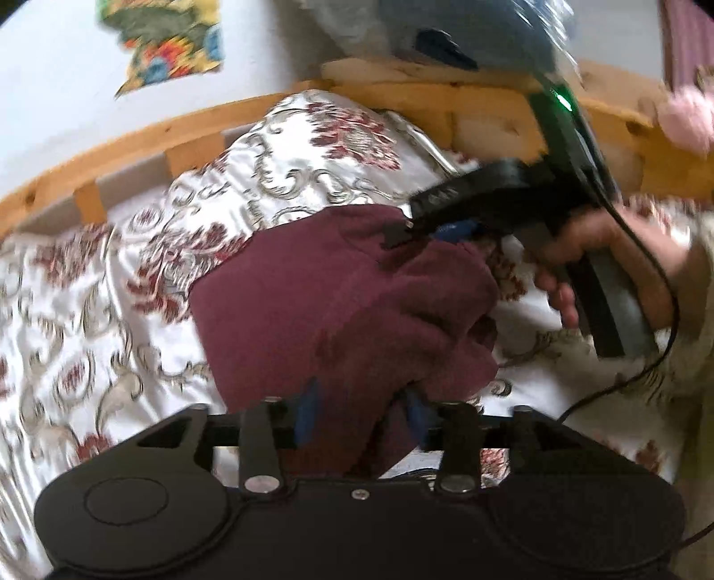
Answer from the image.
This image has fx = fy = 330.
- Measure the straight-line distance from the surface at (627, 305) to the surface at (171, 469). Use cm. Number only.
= 23.4
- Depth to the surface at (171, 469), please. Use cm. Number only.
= 6.0
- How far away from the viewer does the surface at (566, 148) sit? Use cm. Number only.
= 14.8
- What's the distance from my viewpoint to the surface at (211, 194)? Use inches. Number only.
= 17.9
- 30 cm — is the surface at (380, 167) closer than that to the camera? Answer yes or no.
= no
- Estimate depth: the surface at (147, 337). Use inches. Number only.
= 11.5
